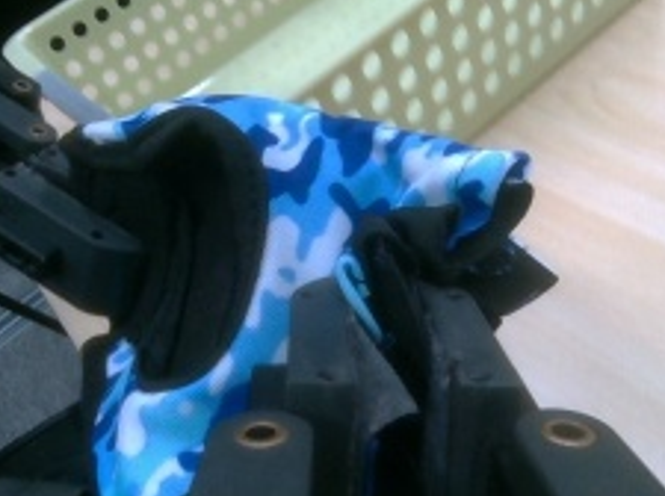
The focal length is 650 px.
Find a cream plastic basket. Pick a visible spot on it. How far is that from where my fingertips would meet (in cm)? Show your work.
Where the fingertips would meet: at (365, 324), depth ≈ 11.2 cm
Cream plastic basket: at (400, 28), depth ≈ 23.3 cm
Ahead = object depth - fingertip depth = 23.3 - 11.2 = 12.1 cm
Right of the fingertips ≈ 2.2 cm
Down from the fingertips ≈ -10.1 cm
Total distance = √(ahead² + right² + down²) = √(12.1² + 2.2² + (-10.1)²) = 15.9 cm
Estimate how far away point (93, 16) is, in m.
0.354
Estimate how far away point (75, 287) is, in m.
0.151
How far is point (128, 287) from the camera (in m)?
0.148
